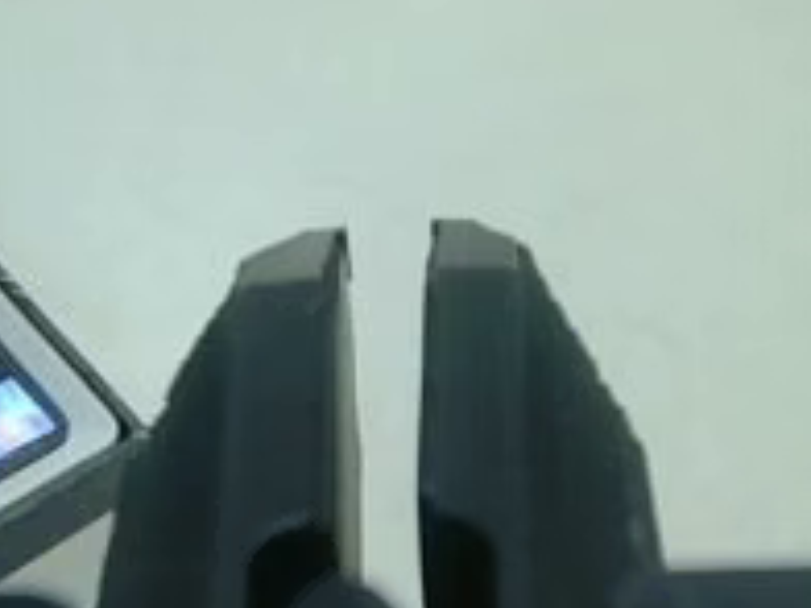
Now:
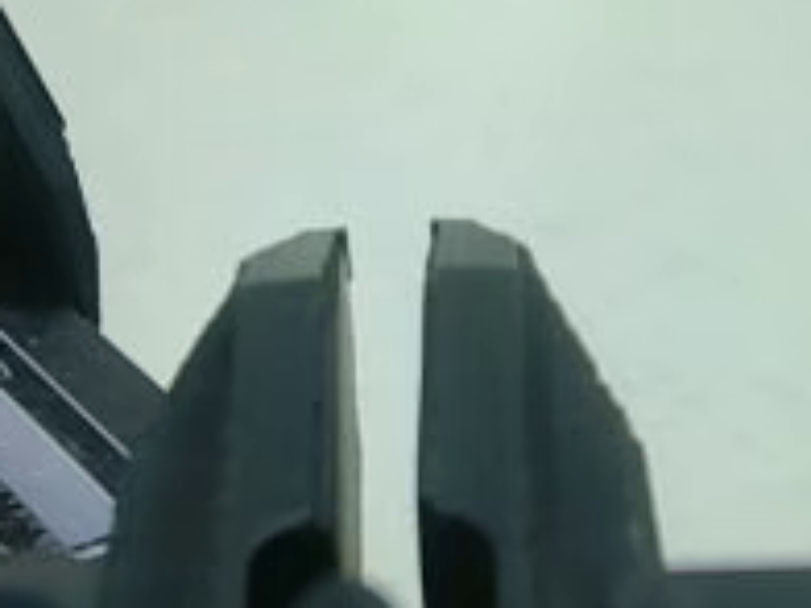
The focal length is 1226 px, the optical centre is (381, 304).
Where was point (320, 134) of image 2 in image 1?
[285, 75]
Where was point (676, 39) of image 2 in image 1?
[635, 2]
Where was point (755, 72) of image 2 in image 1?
[706, 41]
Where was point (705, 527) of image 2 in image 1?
hidden
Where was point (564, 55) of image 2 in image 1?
[526, 11]
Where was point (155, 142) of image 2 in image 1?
[125, 72]
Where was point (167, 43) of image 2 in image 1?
out of view
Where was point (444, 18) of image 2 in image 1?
out of view
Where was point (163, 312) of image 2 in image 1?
[124, 241]
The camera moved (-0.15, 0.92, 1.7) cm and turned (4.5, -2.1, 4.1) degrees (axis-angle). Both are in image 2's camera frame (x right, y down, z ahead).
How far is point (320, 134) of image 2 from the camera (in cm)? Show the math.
In image 1: (285, 75)
Lens distortion: small
Without the rotation = (285, 75) rotated by (-4.5, 2.1, -4.1) degrees = (318, 179)
Parallax in y = 179 - 134 = 45 px
Pixels from centre = 179 - 304 = -125 px
Depth = (focal length * move down - pixels from centre * move ahead) / parallax = (1226 * 0.92 - (-125) * 1.7) / 45 = (1127.92 - (-212.5)) / 45 = 1340.42 / 45 = 29.8 cm
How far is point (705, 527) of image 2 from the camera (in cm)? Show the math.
In image 1: hidden, so can't triangulate
Depth ~ 23.6 cm
